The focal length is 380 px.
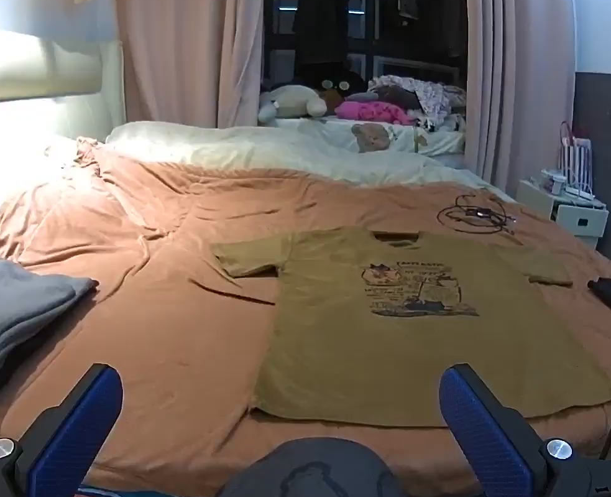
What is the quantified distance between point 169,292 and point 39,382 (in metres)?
0.293

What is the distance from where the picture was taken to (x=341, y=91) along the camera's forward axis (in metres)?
2.255

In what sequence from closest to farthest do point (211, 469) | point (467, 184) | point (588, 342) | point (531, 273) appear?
point (211, 469) < point (588, 342) < point (531, 273) < point (467, 184)

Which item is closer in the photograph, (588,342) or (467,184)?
(588,342)

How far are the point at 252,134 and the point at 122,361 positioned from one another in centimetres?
119.9

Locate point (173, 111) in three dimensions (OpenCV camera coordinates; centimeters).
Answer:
(-64.7, -68.4, 172.5)

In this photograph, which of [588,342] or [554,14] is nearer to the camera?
[588,342]

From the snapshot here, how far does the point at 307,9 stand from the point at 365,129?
0.783 metres

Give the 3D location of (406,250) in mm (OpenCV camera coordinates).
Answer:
(231, 6, 855)

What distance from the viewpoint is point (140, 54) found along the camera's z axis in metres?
1.584

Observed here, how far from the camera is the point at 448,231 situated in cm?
99.1

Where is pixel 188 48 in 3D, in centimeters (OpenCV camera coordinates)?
(-55.2, -96.9, 160.4)

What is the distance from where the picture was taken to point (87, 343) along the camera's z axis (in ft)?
1.521

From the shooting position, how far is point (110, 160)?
1.076 metres

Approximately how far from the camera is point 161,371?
1.417 ft

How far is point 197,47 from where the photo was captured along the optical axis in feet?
5.248

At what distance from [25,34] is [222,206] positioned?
102.8 centimetres

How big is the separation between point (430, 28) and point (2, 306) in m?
2.491

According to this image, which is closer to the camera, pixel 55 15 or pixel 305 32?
pixel 55 15

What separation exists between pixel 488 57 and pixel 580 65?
0.676m

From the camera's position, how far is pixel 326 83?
2224 mm

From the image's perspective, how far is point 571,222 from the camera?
4.959ft

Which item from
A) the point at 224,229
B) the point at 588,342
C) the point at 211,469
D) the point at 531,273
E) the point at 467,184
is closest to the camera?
the point at 211,469
